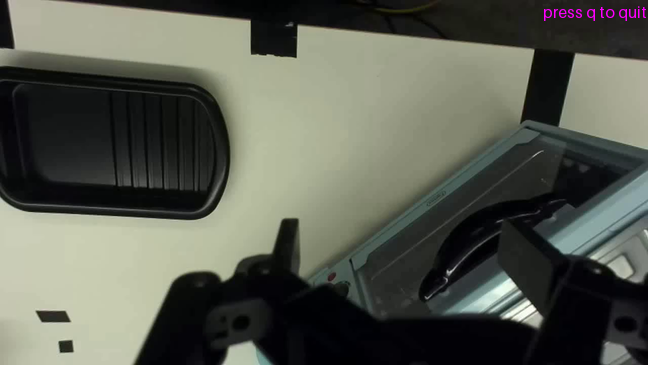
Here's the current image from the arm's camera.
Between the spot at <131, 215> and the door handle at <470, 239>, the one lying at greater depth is the spot at <131, 215>.
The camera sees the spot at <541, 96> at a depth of 17.4 in.
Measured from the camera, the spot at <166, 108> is 16.1 in away.
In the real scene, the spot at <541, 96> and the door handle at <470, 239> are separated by 10.1 in, point to point.
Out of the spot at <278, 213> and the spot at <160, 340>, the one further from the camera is the spot at <278, 213>.
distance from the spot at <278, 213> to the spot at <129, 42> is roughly 9.9 in
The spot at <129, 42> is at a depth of 15.5 in.
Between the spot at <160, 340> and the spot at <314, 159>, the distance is 14.5 in.
